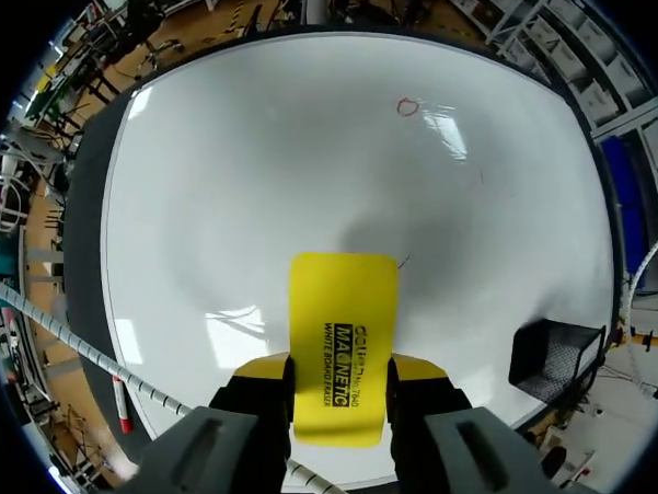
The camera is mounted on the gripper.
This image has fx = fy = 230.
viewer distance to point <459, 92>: 20.8 centimeters
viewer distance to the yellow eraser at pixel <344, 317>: 9.3 centimeters
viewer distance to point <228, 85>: 20.3 centimeters
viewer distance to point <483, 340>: 18.0 centimeters
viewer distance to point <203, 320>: 17.8 centimeters
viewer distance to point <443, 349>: 18.0 centimeters
